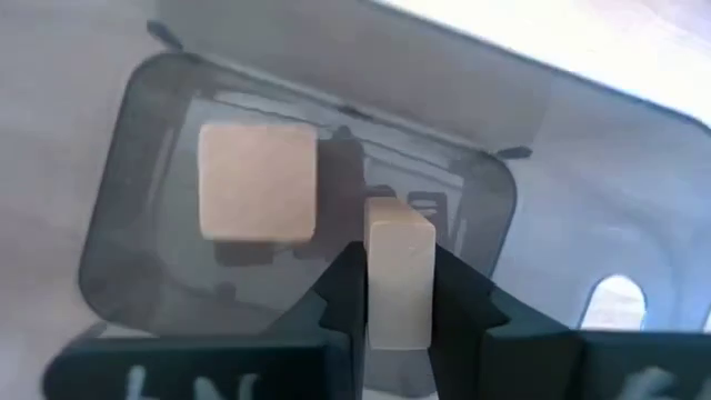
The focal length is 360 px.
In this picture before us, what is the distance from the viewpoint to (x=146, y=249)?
147 mm

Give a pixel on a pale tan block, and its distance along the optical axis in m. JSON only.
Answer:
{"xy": [399, 256], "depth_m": 0.083}

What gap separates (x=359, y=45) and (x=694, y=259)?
0.189 m

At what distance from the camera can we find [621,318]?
17.2cm

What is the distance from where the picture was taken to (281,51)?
143 millimetres

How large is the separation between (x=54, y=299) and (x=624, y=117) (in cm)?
25.8

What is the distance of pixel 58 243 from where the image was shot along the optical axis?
0.144m

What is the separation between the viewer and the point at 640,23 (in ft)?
0.513

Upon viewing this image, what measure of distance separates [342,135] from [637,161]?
13.6cm

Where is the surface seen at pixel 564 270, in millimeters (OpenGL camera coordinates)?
(98, -34, -166)

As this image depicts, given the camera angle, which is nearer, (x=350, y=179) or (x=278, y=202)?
(x=278, y=202)

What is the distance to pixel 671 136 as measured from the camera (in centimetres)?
16.4

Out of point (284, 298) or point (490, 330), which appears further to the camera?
point (284, 298)

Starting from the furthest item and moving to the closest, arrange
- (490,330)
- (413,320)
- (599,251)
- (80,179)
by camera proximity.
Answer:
(599,251) → (80,179) → (413,320) → (490,330)

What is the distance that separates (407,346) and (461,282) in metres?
0.021

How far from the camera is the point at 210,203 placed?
0.089 m

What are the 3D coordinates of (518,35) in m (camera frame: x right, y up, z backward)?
(0.070, 0.070, -0.152)

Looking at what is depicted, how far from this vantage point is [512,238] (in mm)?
162
